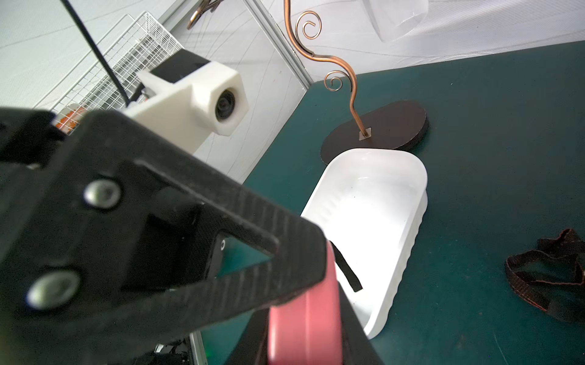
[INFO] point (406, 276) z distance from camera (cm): 26.8
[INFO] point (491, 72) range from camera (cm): 35.2
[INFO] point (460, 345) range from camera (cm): 20.8
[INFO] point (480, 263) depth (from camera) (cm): 23.2
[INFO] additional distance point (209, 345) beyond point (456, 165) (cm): 9.7
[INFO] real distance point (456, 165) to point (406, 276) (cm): 17.1
